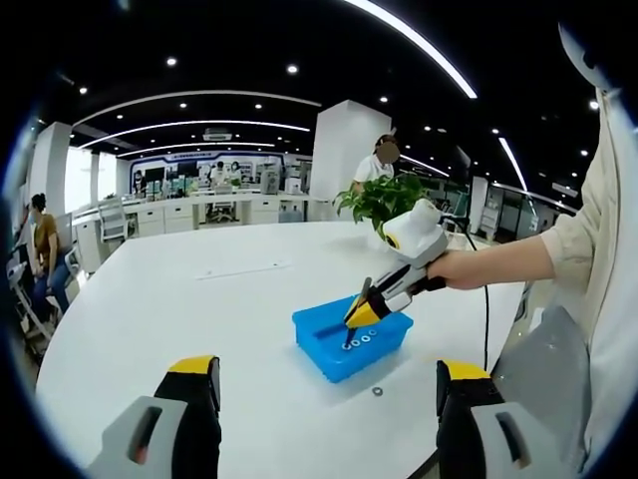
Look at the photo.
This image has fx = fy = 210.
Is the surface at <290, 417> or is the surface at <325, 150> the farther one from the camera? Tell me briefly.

The surface at <325, 150>, I'd say.

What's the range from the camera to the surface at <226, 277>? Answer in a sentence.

The depth is 50.2 cm.

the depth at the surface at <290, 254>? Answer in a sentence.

I'd say 70.7 cm.

